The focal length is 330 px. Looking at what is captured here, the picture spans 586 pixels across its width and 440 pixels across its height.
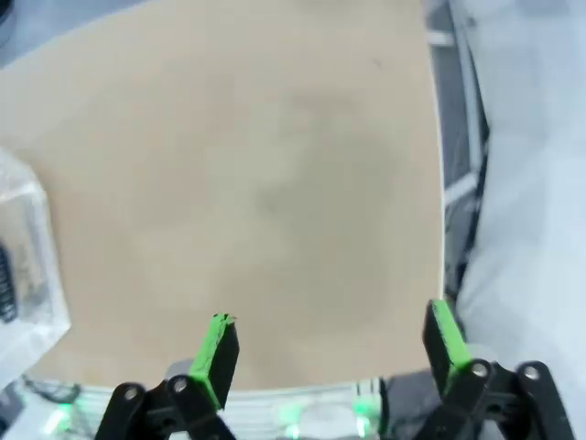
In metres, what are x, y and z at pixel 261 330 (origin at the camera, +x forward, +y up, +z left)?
(0.476, -0.154, 0.048)

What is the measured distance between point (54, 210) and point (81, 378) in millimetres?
320

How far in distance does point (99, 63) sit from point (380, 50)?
0.390 meters

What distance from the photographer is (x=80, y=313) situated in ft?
1.490

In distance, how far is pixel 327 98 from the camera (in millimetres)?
404

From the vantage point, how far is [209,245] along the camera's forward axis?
17.32 inches

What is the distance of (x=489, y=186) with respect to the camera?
1119mm

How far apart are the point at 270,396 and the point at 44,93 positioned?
0.754 meters

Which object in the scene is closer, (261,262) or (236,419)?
(261,262)

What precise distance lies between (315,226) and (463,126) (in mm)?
1130

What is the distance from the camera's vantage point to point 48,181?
402mm

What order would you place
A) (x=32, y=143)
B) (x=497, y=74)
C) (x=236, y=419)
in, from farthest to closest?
(x=497, y=74) > (x=236, y=419) > (x=32, y=143)

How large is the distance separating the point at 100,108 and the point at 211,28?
188 millimetres

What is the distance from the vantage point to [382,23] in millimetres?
382

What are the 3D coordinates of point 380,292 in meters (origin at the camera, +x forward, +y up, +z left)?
(0.471, -0.098, -0.128)

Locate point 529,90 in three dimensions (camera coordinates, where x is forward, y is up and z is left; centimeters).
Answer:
(79.3, 42.8, -74.3)

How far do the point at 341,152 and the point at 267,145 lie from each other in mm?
96

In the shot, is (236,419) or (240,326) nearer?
(240,326)

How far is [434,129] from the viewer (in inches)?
16.44

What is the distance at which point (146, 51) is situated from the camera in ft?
1.228

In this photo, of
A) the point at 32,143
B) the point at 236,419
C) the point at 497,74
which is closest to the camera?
the point at 32,143

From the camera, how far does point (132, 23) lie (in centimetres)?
36.2

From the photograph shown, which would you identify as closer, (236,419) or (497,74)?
(236,419)
